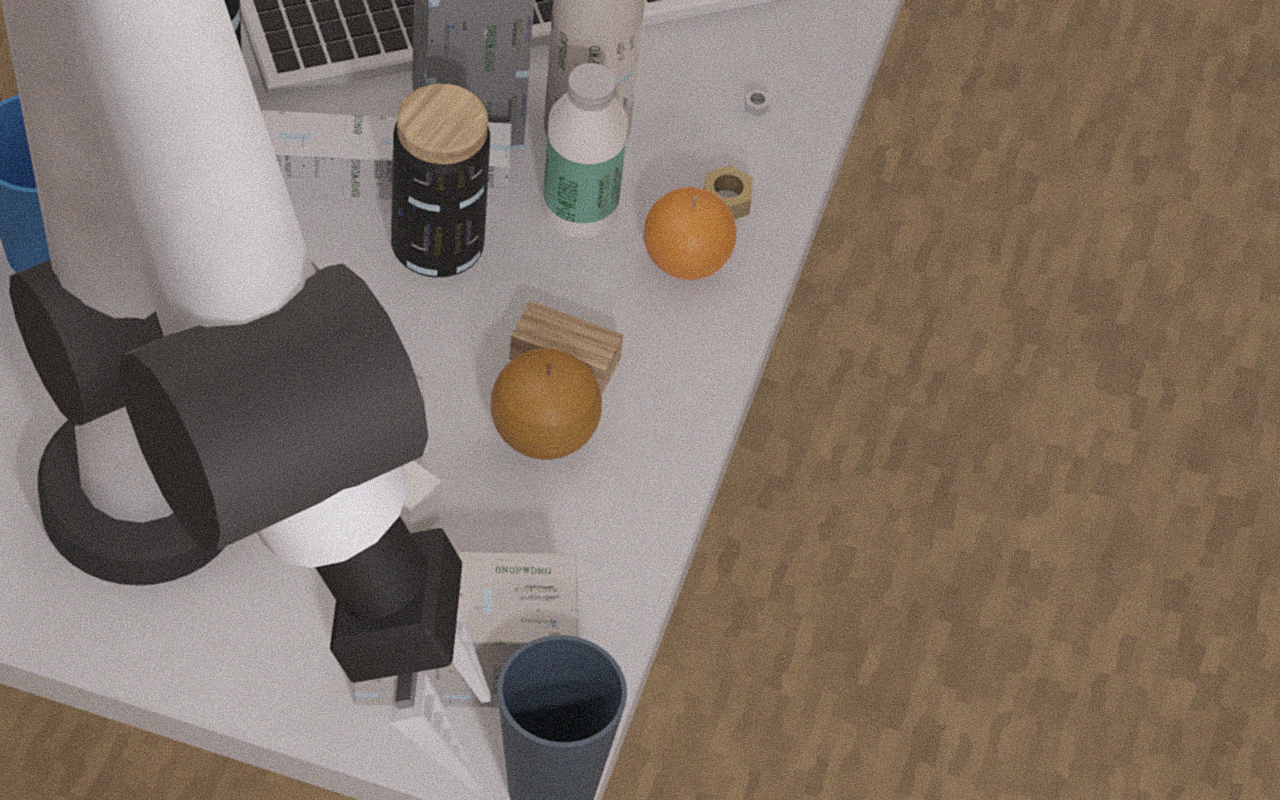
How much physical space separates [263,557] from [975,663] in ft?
3.49

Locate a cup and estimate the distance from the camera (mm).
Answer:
(560, 709), 2027 mm

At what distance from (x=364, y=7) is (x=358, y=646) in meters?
0.87

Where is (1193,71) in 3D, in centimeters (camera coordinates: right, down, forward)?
(56.0, -33.2, 347.0)

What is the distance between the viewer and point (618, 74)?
227.1 centimetres

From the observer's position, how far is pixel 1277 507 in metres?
3.16

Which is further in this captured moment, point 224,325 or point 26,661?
point 26,661

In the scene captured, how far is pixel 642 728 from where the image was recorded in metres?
2.98

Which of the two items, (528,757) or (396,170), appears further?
(396,170)

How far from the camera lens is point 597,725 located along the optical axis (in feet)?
6.62

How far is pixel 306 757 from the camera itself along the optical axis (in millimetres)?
2050

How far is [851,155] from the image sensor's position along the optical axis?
3.37 meters

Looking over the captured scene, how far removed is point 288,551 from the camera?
1551mm

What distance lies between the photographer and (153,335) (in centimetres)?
194.7

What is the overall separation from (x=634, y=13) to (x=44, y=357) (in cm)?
48.0

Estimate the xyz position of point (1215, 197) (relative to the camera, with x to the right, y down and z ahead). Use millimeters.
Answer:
(566, -199, 3375)

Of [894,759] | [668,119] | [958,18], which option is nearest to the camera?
[668,119]

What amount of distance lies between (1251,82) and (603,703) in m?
1.68
